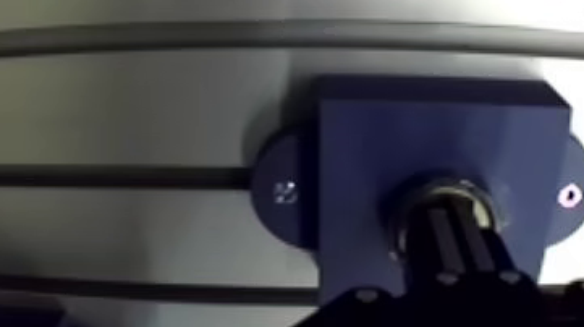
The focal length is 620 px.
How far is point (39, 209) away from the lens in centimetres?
22.2

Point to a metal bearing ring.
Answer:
[453, 186]

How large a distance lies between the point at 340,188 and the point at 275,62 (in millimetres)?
45

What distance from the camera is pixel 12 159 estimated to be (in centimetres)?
21.3

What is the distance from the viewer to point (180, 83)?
0.198 m

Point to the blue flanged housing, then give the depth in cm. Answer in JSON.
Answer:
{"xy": [434, 131], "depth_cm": 17.4}

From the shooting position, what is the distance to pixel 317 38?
194mm

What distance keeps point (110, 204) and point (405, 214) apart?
0.107 m

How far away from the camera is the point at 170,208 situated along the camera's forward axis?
0.218m

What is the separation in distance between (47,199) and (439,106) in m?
0.145

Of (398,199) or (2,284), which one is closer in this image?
(398,199)

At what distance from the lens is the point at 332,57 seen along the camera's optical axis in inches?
7.53

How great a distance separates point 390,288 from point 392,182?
39mm

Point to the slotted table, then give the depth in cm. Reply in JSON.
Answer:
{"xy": [110, 107], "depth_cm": 20.3}

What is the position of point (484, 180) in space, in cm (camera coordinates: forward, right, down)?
(17.9, 5.7, 0.5)

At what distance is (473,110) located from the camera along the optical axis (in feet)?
0.559

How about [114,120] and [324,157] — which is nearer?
[324,157]

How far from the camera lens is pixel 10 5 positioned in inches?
7.44

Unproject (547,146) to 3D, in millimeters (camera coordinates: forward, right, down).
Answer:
(173, 75, -5)

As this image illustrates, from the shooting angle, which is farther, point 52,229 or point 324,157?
point 52,229
